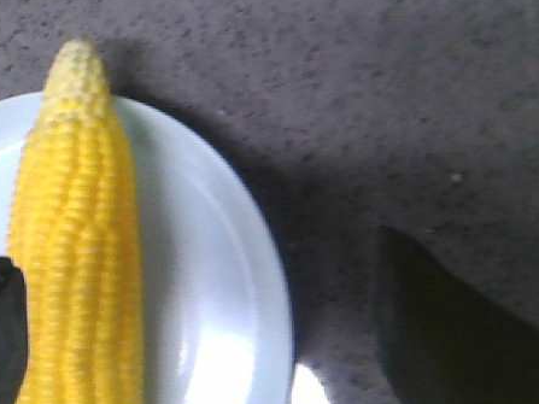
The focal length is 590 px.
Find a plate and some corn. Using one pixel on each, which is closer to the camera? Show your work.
Plate: pixel (220, 351), depth ≈ 21.8 cm
Corn: pixel (75, 246), depth ≈ 18.8 cm
Comparison: 18.8 < 21.8
Closer to the camera: corn
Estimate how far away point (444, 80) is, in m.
0.220
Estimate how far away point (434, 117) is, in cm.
21.8
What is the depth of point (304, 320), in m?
0.218
